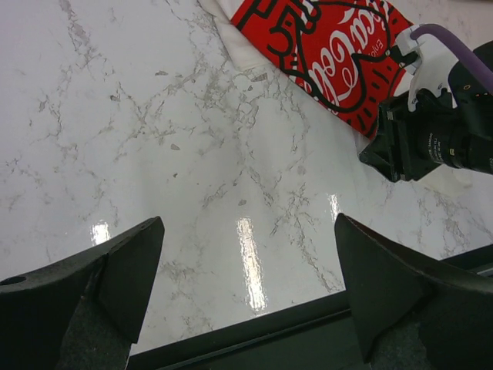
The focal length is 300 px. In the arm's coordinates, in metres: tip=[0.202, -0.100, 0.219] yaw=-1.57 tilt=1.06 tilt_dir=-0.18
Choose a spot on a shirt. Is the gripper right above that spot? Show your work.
Shirt: pixel (323, 46)
Spot straight below the gripper: (194, 229)
Error right in the picture ≈ 0.169 m
Error up in the picture ≈ 0.249 m
Picture right, in the arm's axes = (cos(yaw), sin(yaw)) = (cos(-1.57), sin(-1.57)) = (0.001, -1.000)
Picture up, in the arm's axes = (-sin(yaw), cos(yaw)) = (1.000, 0.001)
Move = error right * picture right + error up * picture up = 0.169 * (0.001, -1.000) + 0.249 * (1.000, 0.001) = (0.249, -0.169) m
Goal = tip + move = (0.202, -0.100) + (0.249, -0.169) = (0.451, -0.269) m
Length of the move = sqrt(0.249^2 + (-0.169)^2) = 0.301 m
Lined up (within 0.02 m)? 0.301 >= 0.02, so no
